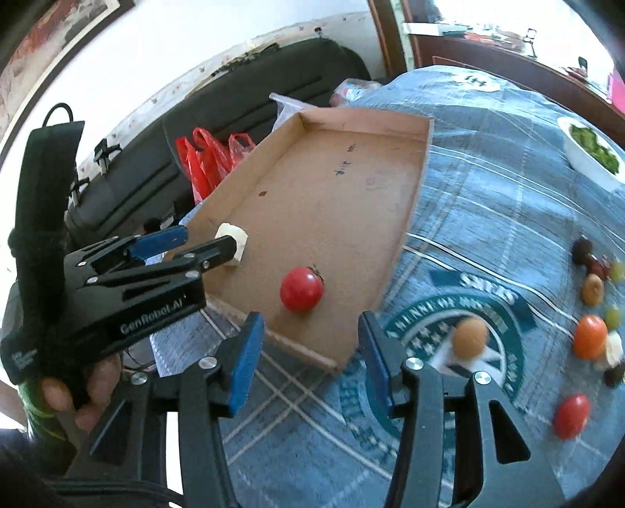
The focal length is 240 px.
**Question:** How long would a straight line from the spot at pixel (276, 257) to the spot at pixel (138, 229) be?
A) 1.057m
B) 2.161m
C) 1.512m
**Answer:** A)

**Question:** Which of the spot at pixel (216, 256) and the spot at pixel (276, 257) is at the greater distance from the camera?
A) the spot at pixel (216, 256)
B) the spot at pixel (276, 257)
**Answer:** B)

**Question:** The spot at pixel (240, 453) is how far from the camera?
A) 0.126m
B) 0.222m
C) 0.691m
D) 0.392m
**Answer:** A)

